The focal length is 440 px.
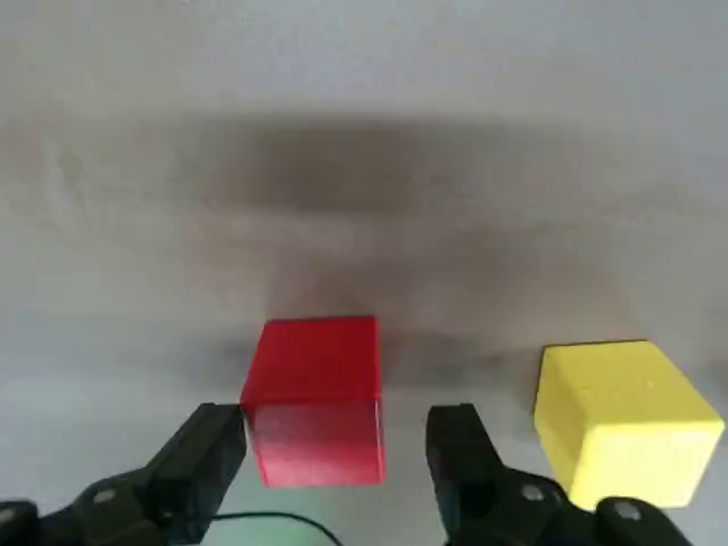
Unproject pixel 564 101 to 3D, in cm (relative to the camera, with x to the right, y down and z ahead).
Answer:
(6.8, -6.0, 15.0)

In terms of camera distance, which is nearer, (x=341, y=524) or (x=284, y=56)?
(x=284, y=56)

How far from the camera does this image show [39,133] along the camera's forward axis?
0.154 meters

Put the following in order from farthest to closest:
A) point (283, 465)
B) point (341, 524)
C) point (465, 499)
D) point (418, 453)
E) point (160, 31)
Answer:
point (341, 524) > point (418, 453) > point (283, 465) > point (160, 31) > point (465, 499)

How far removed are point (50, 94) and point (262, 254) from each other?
0.292 ft

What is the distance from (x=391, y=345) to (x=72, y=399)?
160 mm

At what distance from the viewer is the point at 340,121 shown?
0.153 meters

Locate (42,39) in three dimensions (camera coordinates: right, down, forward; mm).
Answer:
(-104, -77, 141)

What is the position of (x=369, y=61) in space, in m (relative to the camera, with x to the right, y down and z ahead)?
(0.001, -0.071, 0.144)

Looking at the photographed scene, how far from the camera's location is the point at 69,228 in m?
0.172

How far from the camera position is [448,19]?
13.8 cm

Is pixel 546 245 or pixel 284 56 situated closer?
pixel 284 56

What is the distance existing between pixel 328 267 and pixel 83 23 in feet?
0.375

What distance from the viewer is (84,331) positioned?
195mm

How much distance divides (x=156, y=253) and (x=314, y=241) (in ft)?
0.212

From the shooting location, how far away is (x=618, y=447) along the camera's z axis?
0.158 metres

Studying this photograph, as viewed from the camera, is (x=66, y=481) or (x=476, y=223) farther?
(x=66, y=481)

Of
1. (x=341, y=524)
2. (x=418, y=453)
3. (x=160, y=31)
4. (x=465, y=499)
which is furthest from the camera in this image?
(x=341, y=524)

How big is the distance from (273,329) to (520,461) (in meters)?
0.154

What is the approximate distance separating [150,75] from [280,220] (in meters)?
0.064

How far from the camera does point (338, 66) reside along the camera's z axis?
0.144 metres

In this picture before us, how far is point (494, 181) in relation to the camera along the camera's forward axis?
16.3 cm

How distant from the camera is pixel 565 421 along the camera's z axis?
0.176 metres
